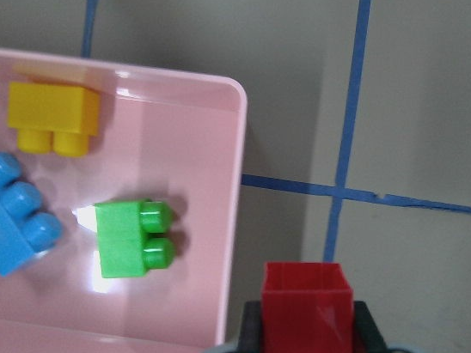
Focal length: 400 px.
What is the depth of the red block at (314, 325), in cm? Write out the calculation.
Real size ≈ 3.1 cm
Endpoints: (261, 325), (353, 325)
Size in pixels = 353 - 261 = 92 px
Depth = focal length × real size / size in pixels = 400 × 3.1 / 92 = 13.5 cm
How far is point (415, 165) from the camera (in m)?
0.357
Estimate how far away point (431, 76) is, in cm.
35.1
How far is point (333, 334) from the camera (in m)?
0.134
